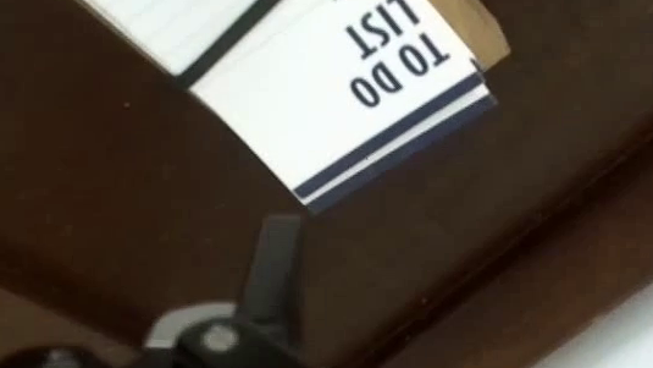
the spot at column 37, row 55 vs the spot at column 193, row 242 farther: the spot at column 193, row 242
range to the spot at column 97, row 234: 33 centimeters
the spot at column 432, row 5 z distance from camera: 25 centimeters
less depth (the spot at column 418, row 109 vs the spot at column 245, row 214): the spot at column 418, row 109
